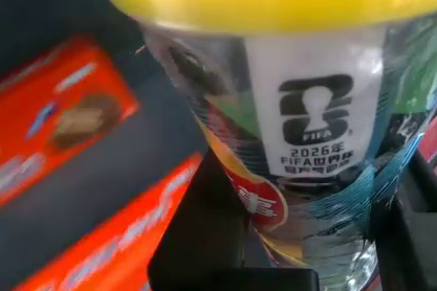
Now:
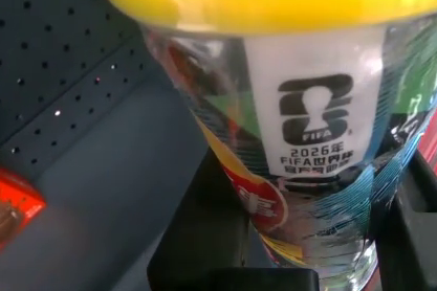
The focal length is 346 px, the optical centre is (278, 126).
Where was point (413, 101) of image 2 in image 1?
on the gripper
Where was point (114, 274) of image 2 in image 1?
[195, 154]
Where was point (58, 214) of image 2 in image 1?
[151, 109]
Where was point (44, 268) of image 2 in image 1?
[140, 144]
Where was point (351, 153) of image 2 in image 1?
on the gripper
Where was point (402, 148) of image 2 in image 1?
on the gripper
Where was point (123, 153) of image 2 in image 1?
hidden
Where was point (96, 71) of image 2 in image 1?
hidden
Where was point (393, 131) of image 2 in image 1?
on the gripper
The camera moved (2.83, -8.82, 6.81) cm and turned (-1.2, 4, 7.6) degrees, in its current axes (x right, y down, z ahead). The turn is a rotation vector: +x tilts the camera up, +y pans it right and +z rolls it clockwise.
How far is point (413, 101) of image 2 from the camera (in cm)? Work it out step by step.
Same point in image 1: it moves with the camera, so can't triangulate
Depth by eye ≈ 5.0 cm
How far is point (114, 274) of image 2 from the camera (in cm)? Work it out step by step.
Same point in image 1: (195, 154)
Lens distortion: small
Without the rotation = (195, 154) rotated by (1.2, -4, -7.6) degrees = (173, 160)
Disparity in y = 160 - 274 = -114 px
Pixels from centre = 160 - 126 = 34 px
Depth = (focal length * move down - pixels from centre * move ahead) / disparity = (346 * (-8.82) - 34 * 6.81) / (-114) = (-3051.72 - 231.54) / (-114) = -3283.26 / (-114) = 28.8 cm
